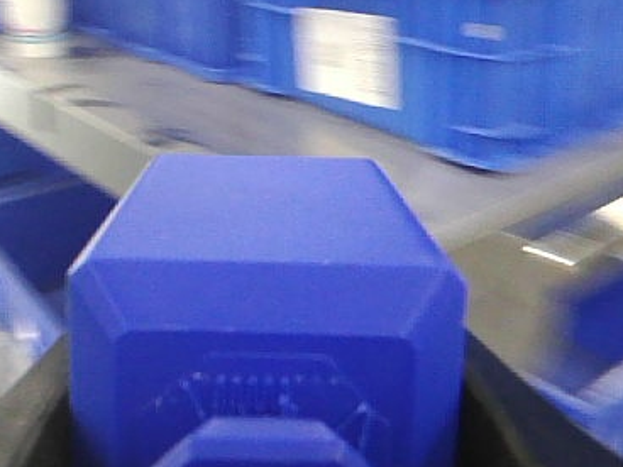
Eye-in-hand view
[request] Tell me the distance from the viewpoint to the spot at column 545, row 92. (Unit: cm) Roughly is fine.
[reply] 66 centimeters
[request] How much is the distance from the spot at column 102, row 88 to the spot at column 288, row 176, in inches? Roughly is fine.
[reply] 30 inches
